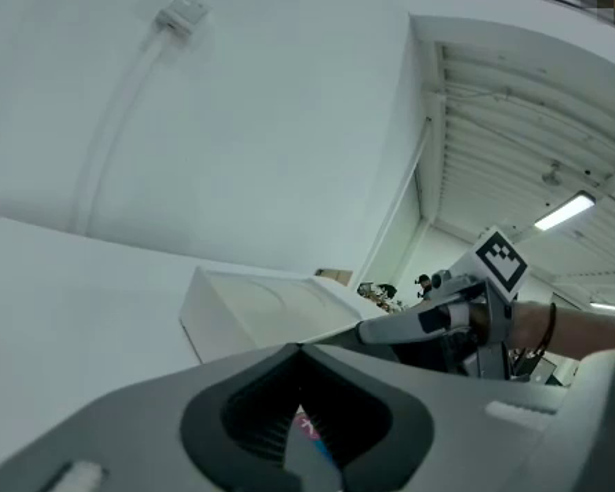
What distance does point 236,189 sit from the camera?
22.61 inches

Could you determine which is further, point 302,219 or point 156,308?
point 302,219

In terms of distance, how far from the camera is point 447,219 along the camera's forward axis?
4380 millimetres

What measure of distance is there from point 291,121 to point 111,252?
60.4 cm

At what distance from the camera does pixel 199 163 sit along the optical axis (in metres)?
0.456

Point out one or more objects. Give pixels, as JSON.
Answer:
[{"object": "package", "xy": [309, 430]}]

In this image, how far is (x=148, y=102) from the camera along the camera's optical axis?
0.305 metres

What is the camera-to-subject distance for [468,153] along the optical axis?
2.104 meters

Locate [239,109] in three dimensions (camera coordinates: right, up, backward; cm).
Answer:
(-17.5, 35.6, -46.5)

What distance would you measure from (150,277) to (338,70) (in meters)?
0.879

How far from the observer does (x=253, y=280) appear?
0.296m

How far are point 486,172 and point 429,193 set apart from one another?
3.712 ft

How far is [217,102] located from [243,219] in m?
0.349

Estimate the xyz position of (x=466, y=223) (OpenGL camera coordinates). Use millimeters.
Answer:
(3481, 468, -3921)

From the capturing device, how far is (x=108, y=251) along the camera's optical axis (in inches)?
10.81

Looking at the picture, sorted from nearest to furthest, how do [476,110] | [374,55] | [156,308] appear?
[156,308]
[374,55]
[476,110]

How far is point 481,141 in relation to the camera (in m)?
1.774

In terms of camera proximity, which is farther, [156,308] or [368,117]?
[368,117]
